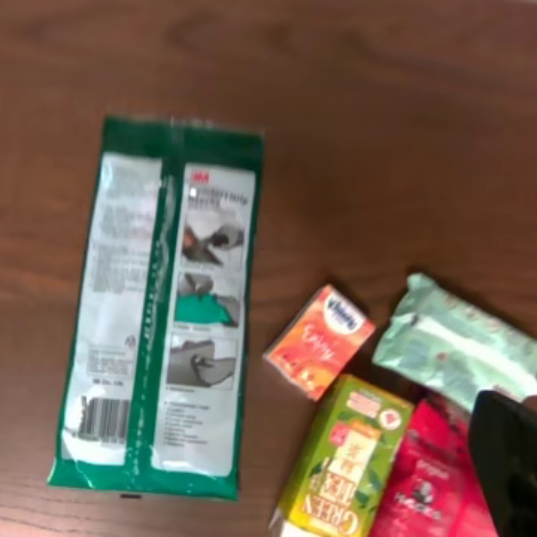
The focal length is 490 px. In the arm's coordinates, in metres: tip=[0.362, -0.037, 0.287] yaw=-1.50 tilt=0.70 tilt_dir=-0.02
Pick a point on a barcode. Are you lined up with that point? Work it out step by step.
Barcode: at (103, 427)
Going straight down, the gripper lands at: (186, 409)
Gap right in the picture ≈ -0.060 m
Gap up in the picture ≈ -0.014 m
Picture right, in the arm's axes = (cos(yaw), sin(yaw)) = (cos(-1.50), sin(-1.50)) = (0.071, -0.997)
Picture up, in the arm's axes = (-sin(yaw), cos(yaw)) = (0.997, 0.071)
Move = gap right × picture right + gap up × picture up = -0.060 × (0.071, -0.997) + (-0.014) × (0.997, 0.071) = (-0.018, 0.059) m
Goal = tip + move = (0.362, -0.037) + (-0.018, 0.059) = (0.344, 0.022) m
Distance to move = √((-0.018)² + 0.059²) = 0.062 m
Lined up (within 0.02 m)? 0.062 ≥ 0.02, so no
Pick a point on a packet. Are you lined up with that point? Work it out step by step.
Packet: at (149, 416)
Going straight down, the gripper lands at: (186, 409)
Gap right in the picture ≈ -0.027 m
Gap up in the picture ≈ -0.006 m
Picture right, in the arm's axes = (cos(yaw), sin(yaw)) = (cos(-1.50), sin(-1.50)) = (0.071, -0.997)
Picture up, in the arm's axes = (-sin(yaw), cos(yaw)) = (0.997, 0.071)
Move = gap right × picture right + gap up × picture up = -0.027 × (0.071, -0.997) + (-0.006) × (0.997, 0.071) = (-0.008, 0.026) m
Goal = tip + move = (0.362, -0.037) + (-0.008, 0.026) = (0.354, -0.011) m
Distance to move = √((-0.008)² + 0.026²) = 0.027 m
Lined up (within 0.02 m)? 0.027 ≥ 0.02, so no
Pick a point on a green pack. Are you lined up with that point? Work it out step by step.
Green pack: at (334, 487)
Going straight down, the gripper lands at: (186, 409)
Gap right in the picture ≈ 0.107 m
Gap up in the picture ≈ -0.053 m
Picture right, in the arm's axes = (cos(yaw), sin(yaw)) = (cos(-1.50), sin(-1.50)) = (0.071, -0.997)
Picture up, in the arm's axes = (-sin(yaw), cos(yaw)) = (0.997, 0.071)
Move = gap right × picture right + gap up × picture up = 0.107 × (0.071, -0.997) + (-0.053) × (0.997, 0.071) = (-0.045, -0.110) m
Goal = tip + move = (0.362, -0.037) + (-0.045, -0.110) = (0.317, -0.147) m
Distance to move = √((-0.045)² + (-0.110)²) = 0.119 m
Lined up (within 0.02 m)? 0.119 ≥ 0.02, so no
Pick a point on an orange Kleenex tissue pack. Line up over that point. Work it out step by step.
Orange Kleenex tissue pack: at (328, 330)
Going straight down, the gripper lands at: (186, 409)
Gap right in the picture ≈ 0.107 m
Gap up in the picture ≈ 0.060 m
Picture right, in the arm's axes = (cos(yaw), sin(yaw)) = (cos(-1.50), sin(-1.50)) = (0.071, -0.997)
Picture up, in the arm's axes = (-sin(yaw), cos(yaw)) = (0.997, 0.071)
Move = gap right × picture right + gap up × picture up = 0.107 × (0.071, -0.997) + 0.060 × (0.997, 0.071) = (0.067, -0.102) m
Goal = tip + move = (0.362, -0.037) + (0.067, -0.102) = (0.429, -0.139) m
Distance to move = √(0.067² + (-0.102)²) = 0.122 m
Lined up before moving (within 0.02 m)? 0.122 ≥ 0.02, so no
